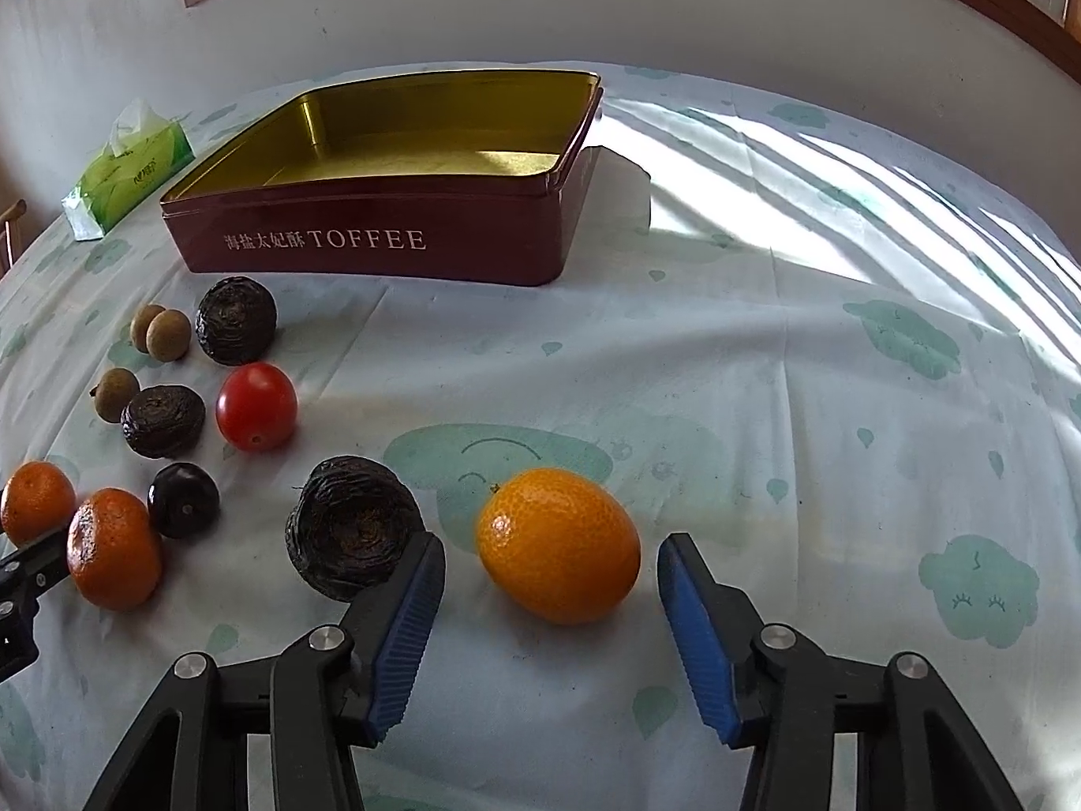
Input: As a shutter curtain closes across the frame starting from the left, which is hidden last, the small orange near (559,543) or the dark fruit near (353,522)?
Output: the small orange
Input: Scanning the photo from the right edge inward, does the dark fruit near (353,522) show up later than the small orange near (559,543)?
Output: yes
